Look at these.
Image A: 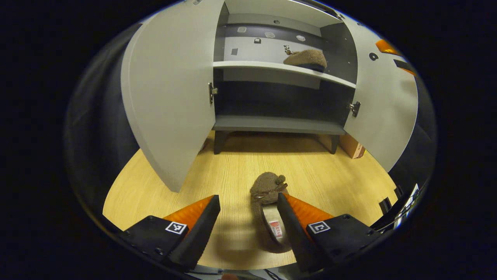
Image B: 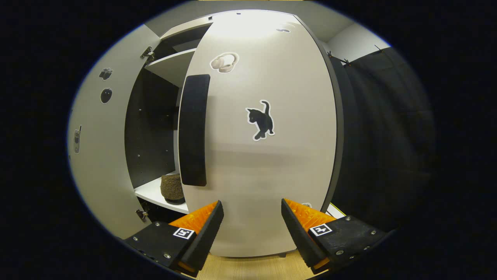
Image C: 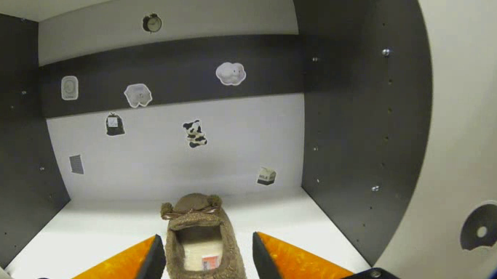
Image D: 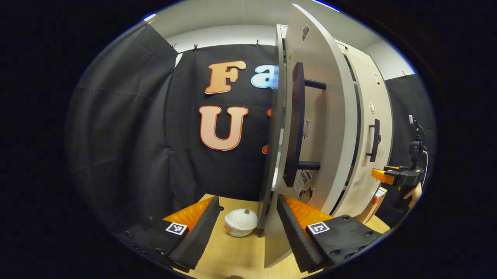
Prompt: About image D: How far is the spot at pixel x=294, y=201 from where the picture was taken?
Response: 0.121 m.

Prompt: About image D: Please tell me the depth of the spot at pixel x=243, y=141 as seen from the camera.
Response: 0.750 m.

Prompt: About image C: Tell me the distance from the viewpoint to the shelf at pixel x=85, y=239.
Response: 0.285 m.

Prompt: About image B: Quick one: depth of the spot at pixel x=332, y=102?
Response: 0.168 m.

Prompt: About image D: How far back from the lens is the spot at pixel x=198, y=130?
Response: 0.773 m.

